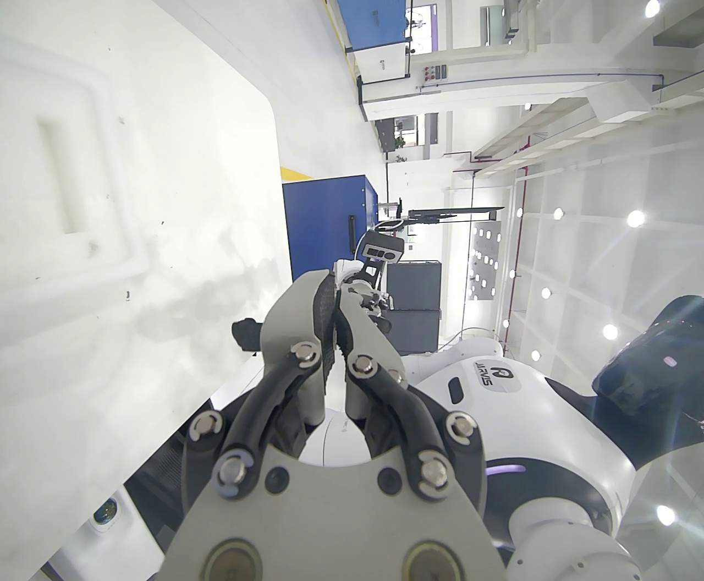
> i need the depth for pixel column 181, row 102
15.1 in.
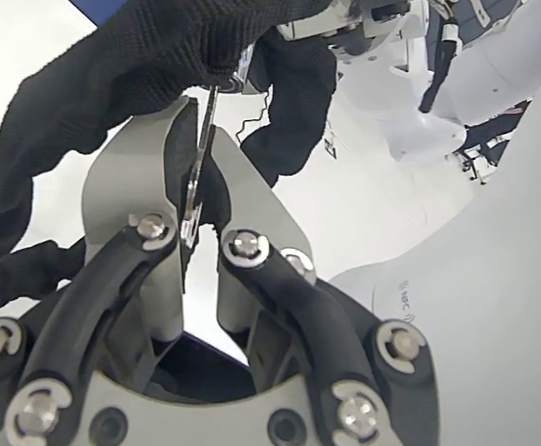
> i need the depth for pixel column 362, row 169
125.1 in.
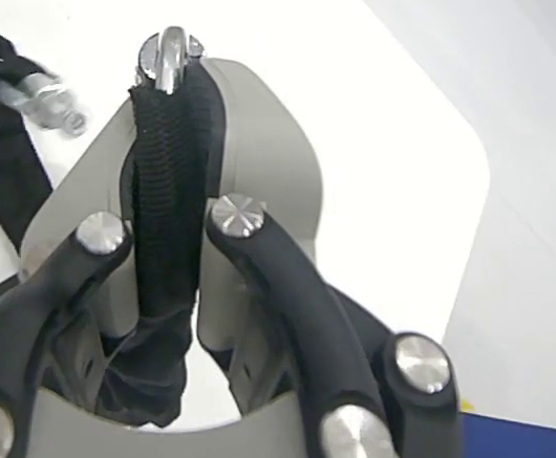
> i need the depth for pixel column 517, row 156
72.1 in.
